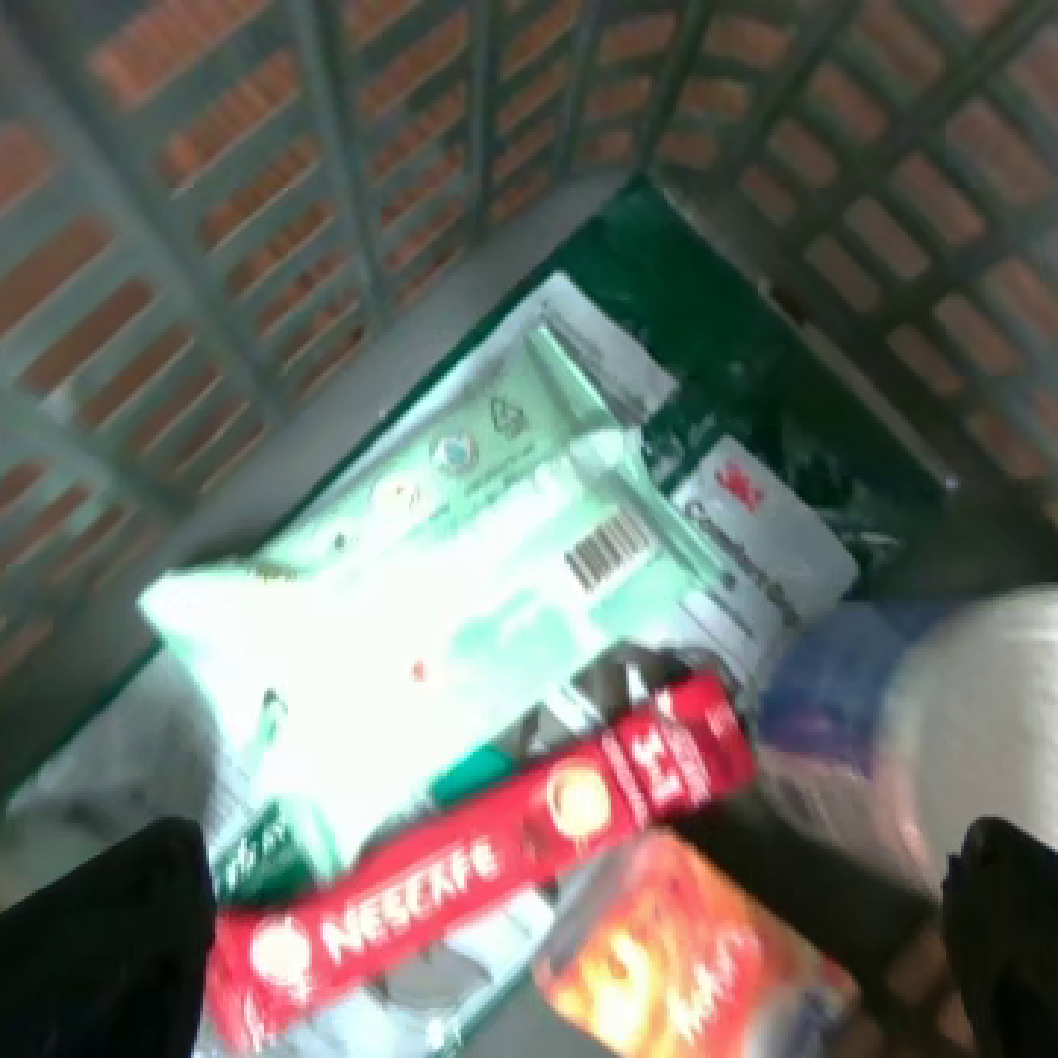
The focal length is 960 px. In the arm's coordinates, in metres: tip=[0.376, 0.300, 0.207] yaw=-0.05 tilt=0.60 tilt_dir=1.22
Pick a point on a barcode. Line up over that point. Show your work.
Barcode: at (606, 553)
Going straight down, the gripper lands at: (448, 721)
Offset right in the picture ≈ 0.041 m
Offset up in the picture ≈ 0.046 m
Picture right, in the arm's axes = (cos(yaw), sin(yaw)) = (cos(-0.05), sin(-0.05)) = (0.999, -0.050)
Picture up, in the arm's axes = (-sin(yaw), cos(yaw)) = (0.050, 0.999)
Move = offset right * picture right + offset up * picture up = 0.041 * (0.999, -0.050) + 0.046 * (0.050, 0.999) = (0.043, 0.044) m
Target = tip + move = (0.376, 0.300) + (0.043, 0.044) = (0.419, 0.344) m
Distance to move = sqrt(0.043^2 + 0.044^2) = 0.062 m
Already lined up (within 0.02 m)? 0.062 >= 0.02, so no
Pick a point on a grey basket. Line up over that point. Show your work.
Grey basket: at (72, 245)
Going straight down, the gripper lands at: (448, 721)
Offset right in the picture ≈ -0.063 m
Offset up in the picture ≈ 0.076 m
Picture right, in the arm's axes = (cos(yaw), sin(yaw)) = (cos(-0.05), sin(-0.05)) = (0.999, -0.050)
Picture up, in the arm's axes = (-sin(yaw), cos(yaw)) = (0.050, 0.999)
Move = offset right * picture right + offset up * picture up = -0.063 * (0.999, -0.050) + 0.076 * (0.050, 0.999) = (-0.059, 0.079) m
Target = tip + move = (0.376, 0.300) + (-0.059, 0.079) = (0.317, 0.379) m
Distance to move = sqrt((-0.059)^2 + 0.079^2) = 0.099 m
Already lined up (within 0.02 m)? 0.099 >= 0.02, so no
